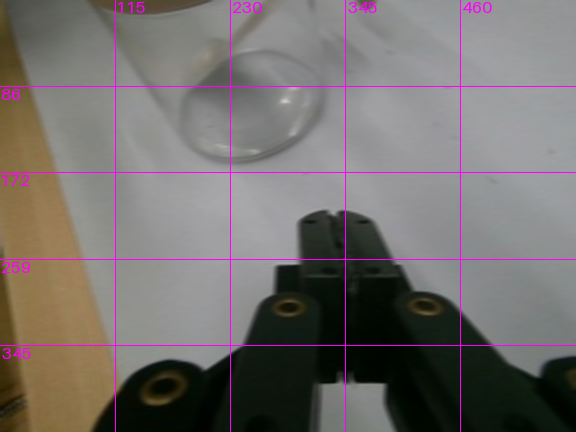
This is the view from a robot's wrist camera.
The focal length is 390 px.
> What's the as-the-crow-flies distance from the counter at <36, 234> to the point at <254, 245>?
10.4 centimetres
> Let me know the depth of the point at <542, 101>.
16.7 centimetres
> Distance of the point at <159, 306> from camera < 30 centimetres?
Yes
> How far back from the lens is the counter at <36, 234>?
18.1 centimetres
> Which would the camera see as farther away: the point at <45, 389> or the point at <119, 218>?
The point at <119, 218>
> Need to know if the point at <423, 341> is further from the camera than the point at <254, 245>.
No
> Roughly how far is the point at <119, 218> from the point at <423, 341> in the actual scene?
15.3 centimetres
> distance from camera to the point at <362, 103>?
18.5 centimetres
